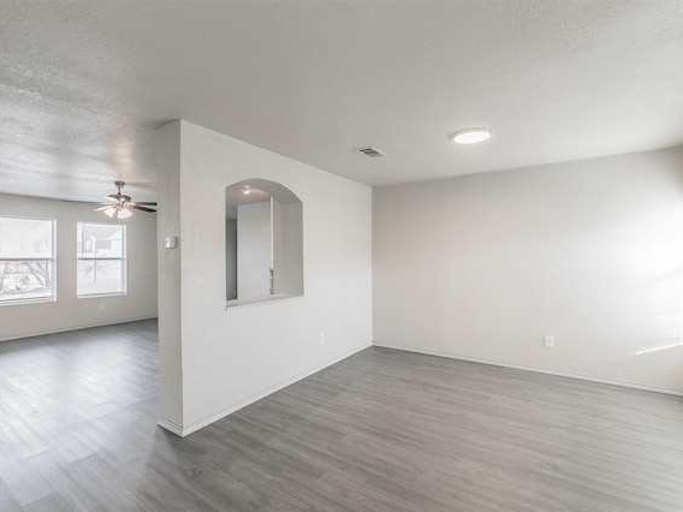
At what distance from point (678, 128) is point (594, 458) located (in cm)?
289

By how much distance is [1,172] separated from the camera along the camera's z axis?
4.11 metres

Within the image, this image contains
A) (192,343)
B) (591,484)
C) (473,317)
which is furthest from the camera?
(473,317)

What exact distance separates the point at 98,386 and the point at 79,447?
1.43 m

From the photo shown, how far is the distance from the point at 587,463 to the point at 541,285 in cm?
227

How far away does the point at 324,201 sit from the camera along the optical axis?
4360mm

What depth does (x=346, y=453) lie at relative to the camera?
242 centimetres

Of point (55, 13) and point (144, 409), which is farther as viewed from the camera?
point (144, 409)

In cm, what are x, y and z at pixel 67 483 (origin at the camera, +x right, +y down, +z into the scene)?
(-178, 148, 205)

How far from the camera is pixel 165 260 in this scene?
2745 millimetres

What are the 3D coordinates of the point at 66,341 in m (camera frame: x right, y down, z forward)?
(-4.79, 1.49, 5.50)

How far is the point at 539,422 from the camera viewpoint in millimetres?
2930

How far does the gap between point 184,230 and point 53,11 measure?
60.0 inches

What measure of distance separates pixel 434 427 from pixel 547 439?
85 centimetres

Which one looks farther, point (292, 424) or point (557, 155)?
point (557, 155)

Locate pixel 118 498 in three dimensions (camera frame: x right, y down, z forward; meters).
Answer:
(-1.36, 1.47, 1.93)

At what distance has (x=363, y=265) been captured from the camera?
5.19 m

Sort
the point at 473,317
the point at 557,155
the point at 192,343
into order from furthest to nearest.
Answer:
the point at 473,317, the point at 557,155, the point at 192,343

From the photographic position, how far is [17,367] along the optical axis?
4212 mm

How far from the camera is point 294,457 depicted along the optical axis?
2.37 metres

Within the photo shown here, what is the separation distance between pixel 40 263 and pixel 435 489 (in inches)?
300

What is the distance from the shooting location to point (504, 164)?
412 centimetres
